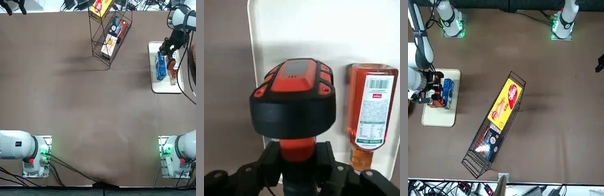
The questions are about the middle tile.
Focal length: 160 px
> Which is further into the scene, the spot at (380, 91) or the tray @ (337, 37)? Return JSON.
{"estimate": "tray @ (337, 37)"}
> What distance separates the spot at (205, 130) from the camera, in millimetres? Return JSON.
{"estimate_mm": 337}
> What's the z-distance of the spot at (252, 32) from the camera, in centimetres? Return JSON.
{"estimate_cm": 25.7}
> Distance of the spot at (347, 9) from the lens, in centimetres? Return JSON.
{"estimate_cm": 23.2}
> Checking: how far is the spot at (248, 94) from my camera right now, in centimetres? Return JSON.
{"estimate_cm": 29.8}
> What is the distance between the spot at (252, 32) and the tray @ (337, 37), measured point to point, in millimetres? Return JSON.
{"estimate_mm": 136}
